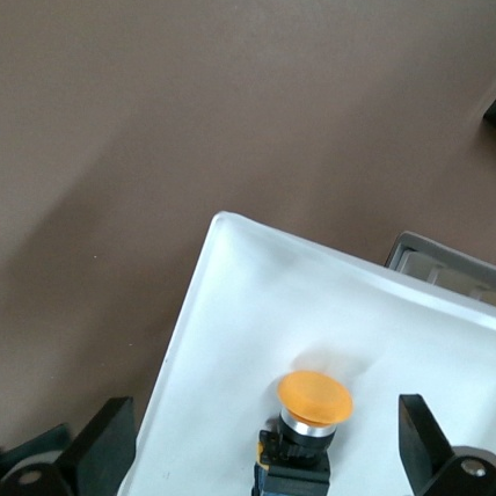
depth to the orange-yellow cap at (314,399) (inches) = 8.7
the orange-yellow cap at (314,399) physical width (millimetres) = 38
